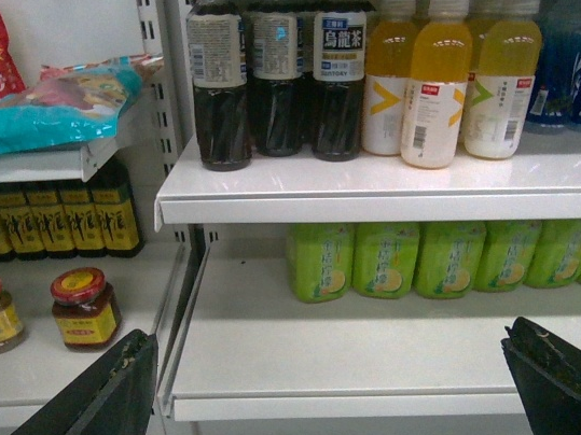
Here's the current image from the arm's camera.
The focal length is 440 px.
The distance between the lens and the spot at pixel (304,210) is 0.483 m.
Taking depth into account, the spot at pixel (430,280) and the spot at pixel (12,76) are 0.734 m apart.
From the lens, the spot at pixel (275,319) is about 0.682 m away.
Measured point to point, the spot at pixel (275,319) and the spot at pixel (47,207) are 0.461 m apart.
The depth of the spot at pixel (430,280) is 0.695 m.
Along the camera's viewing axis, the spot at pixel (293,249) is 0.682 m out.
